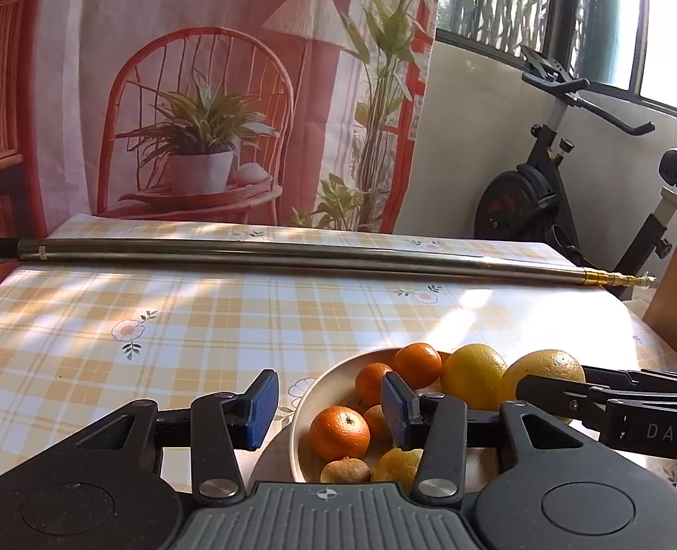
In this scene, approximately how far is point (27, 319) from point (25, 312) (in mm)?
15

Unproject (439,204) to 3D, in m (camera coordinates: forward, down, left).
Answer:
(1.594, -0.314, -0.447)

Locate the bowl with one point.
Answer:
(302, 417)

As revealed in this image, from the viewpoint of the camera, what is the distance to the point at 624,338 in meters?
0.409

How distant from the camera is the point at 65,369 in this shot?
0.234m

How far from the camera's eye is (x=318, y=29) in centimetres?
68.7

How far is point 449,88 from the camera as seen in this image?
1.372m

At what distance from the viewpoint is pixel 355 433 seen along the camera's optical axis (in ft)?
0.669

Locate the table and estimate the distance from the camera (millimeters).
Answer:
(186,302), 346 millimeters

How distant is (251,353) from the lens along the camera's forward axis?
0.300 m

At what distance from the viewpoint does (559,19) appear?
129.3cm

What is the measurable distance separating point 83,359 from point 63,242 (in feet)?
0.660

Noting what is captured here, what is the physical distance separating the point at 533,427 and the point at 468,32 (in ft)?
5.949

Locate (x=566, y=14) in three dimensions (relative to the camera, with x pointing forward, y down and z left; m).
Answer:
(1.254, -1.322, -1.154)

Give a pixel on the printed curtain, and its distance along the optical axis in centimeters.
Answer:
[235,78], 62.8 centimeters

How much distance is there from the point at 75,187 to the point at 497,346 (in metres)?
0.670

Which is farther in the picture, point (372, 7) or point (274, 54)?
point (372, 7)

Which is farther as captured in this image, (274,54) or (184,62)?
(274,54)

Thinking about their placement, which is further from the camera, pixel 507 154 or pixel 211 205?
pixel 507 154

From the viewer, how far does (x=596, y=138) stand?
115.1 cm
